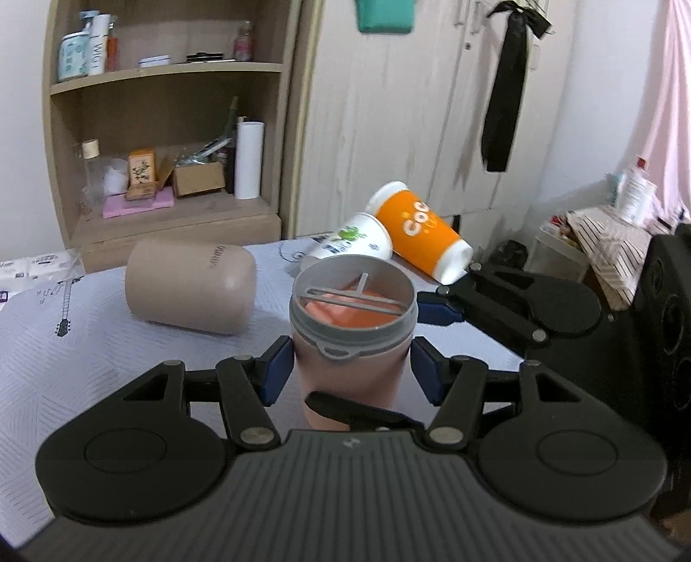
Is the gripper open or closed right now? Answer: It is partly open, with its fingers on either side of a container.
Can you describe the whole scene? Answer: A black gripper is reaching over a pale cloth-covered surface in a room, with a container between its fingers and several cups lying on their sides nearby. Behind them are a wooden shelf unit holding bottles and small items, and pale cabinet doors with a dark strip of fabric hanging from them. At the right there is a pink curtain and a striped cloth.
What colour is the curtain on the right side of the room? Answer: Light pink
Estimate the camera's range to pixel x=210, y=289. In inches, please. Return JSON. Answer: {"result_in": 9.1}
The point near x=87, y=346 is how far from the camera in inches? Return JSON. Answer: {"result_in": 8.3}
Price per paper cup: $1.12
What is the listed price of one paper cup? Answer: One paper cup is listed at $1.12.
